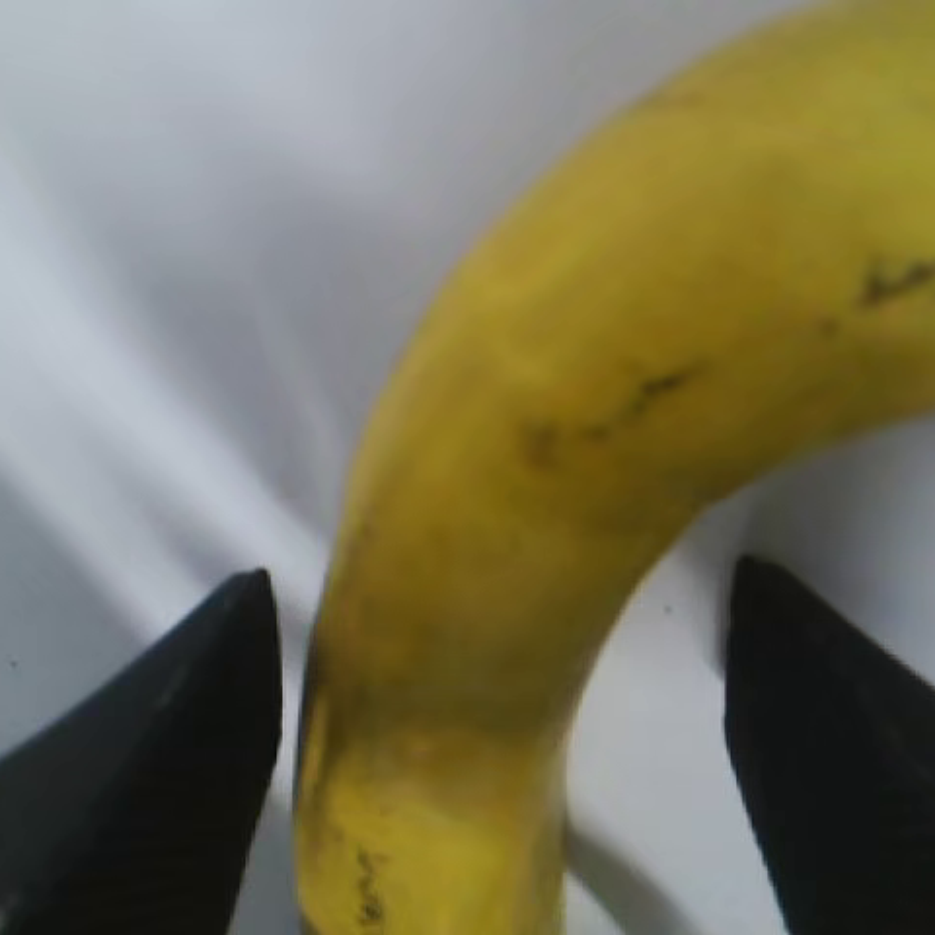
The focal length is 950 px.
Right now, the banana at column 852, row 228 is 7 cm from the gripper tips.
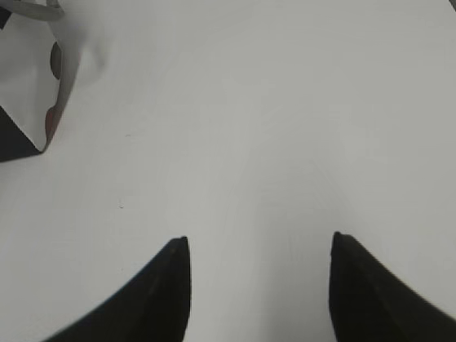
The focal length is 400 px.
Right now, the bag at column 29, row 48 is 44 cm from the gripper tips.
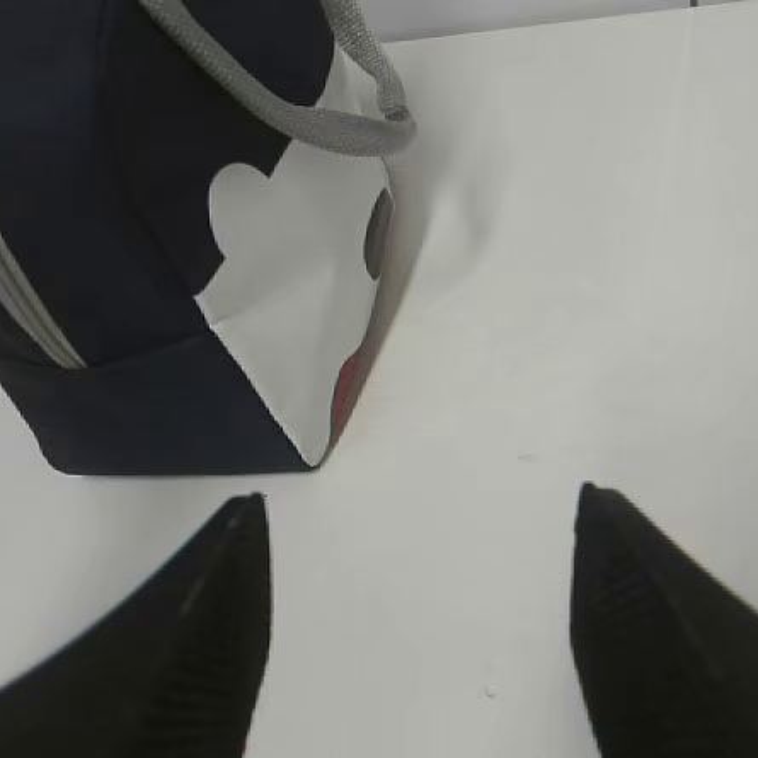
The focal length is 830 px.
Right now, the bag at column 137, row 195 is 20 cm from the gripper tips.
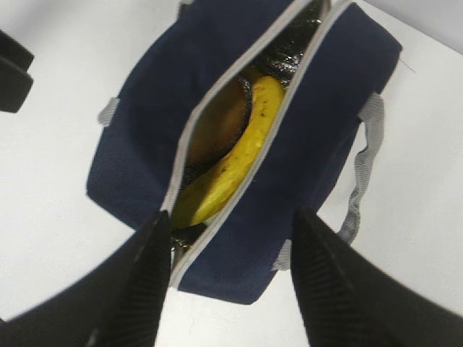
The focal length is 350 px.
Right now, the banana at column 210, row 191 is 10 cm from the gripper tips.
